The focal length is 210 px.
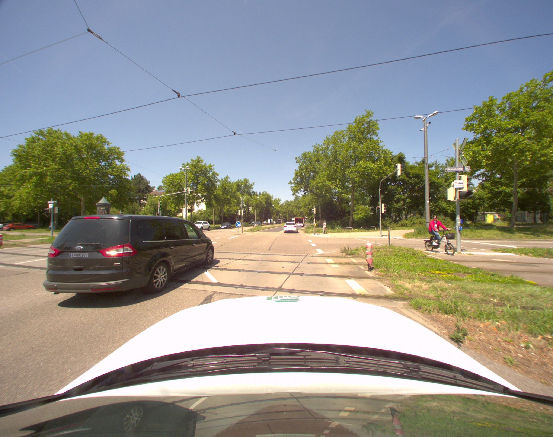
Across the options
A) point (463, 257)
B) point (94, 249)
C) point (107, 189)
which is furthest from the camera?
point (107, 189)

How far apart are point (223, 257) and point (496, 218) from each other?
1417 inches

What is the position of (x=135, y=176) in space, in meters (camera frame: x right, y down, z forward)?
(-45.52, -12.70, 65.10)

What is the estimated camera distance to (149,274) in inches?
164

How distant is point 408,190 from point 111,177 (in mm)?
52240

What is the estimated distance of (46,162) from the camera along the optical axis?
29.8m

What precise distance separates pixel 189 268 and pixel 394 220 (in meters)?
32.0

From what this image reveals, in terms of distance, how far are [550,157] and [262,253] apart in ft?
72.6

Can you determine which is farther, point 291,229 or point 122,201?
point 122,201

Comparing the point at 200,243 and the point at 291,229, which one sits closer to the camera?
the point at 200,243

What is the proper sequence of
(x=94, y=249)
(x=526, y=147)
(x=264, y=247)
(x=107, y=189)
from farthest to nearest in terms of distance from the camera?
(x=107, y=189)
(x=526, y=147)
(x=264, y=247)
(x=94, y=249)

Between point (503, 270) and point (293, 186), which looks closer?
point (503, 270)

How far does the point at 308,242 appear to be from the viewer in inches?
579

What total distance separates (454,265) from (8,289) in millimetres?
11969

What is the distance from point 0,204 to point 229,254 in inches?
2851

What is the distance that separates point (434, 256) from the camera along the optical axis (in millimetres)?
8676

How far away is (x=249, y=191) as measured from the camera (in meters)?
69.8

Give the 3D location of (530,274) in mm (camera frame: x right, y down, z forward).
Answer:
(6977, 1569, 5762)

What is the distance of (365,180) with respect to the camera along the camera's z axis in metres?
29.0

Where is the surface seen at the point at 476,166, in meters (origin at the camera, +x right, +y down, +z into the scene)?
(20.63, -5.27, 21.82)

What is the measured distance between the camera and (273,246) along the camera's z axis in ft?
40.0

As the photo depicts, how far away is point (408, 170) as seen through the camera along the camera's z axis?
28.5 m

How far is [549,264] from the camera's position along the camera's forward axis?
7036 millimetres
